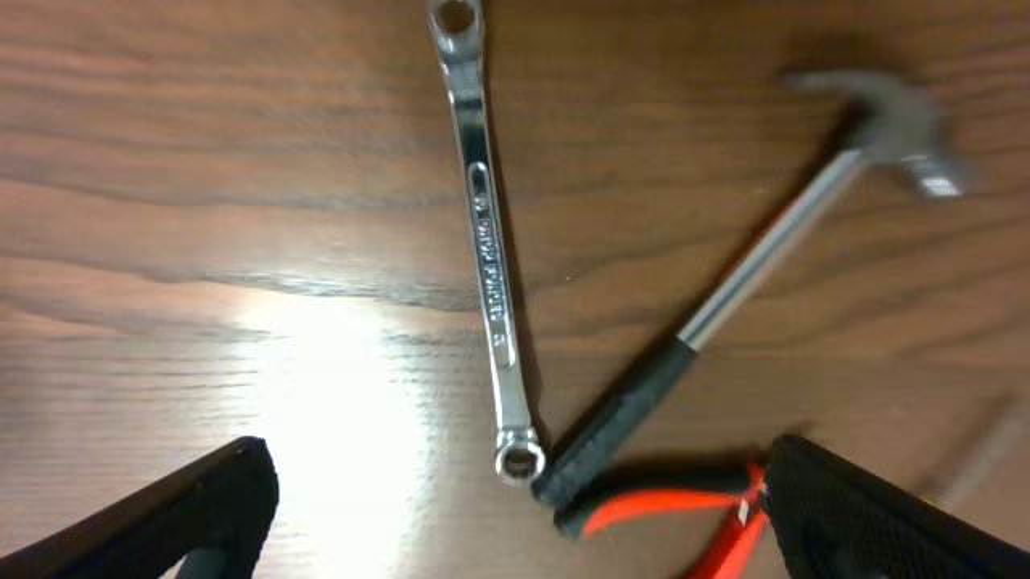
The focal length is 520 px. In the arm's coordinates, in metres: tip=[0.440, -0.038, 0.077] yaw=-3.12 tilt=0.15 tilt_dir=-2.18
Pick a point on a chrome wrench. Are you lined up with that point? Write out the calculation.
Chrome wrench: pixel (512, 465)
Spot straight below the gripper: (488, 318)
Error right in the picture ≈ 0.008 m
Error up in the picture ≈ -0.060 m
Picture right, in the arm's axes = (cos(yaw), sin(yaw)) = (cos(-3.12), sin(-3.12)) = (-1.000, -0.022)
Picture up, in the arm's axes = (-sin(yaw), cos(yaw)) = (0.022, -1.000)
Move = error right · picture right + error up · picture up = 0.008 · (-1.000, -0.022) + (-0.060) · (0.022, -1.000) = (-0.009, 0.060) m
New position = tip + move = (0.440, -0.038) + (-0.009, 0.060) = (0.431, 0.022) m
Distance to move = √((-0.009)² + 0.060²) = 0.061 m
Lined up (within 0.02 m)? 0.061 ≥ 0.02, so no
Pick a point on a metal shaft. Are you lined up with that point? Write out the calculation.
Metal shaft: pixel (834, 177)
Spot straight below the gripper: (488, 318)
Error right in the picture ≈ 0.108 m
Error up in the picture ≈ 0.046 m
Picture right, in the arm's axes = (cos(yaw), sin(yaw)) = (cos(-3.12), sin(-3.12)) = (-1.000, -0.022)
Picture up, in the arm's axes = (-sin(yaw), cos(yaw)) = (0.022, -1.000)
Move = error right · picture right + error up · picture up = 0.108 · (-1.000, -0.022) + 0.046 · (0.022, -1.000) = (-0.107, -0.048) m
New position = tip + move = (0.440, -0.038) + (-0.107, -0.048) = (0.333, -0.086) m
Distance to move = √((-0.107)² + (-0.048)²) = 0.117 m
Lined up (within 0.02 m)? 0.117 ≥ 0.02, so no
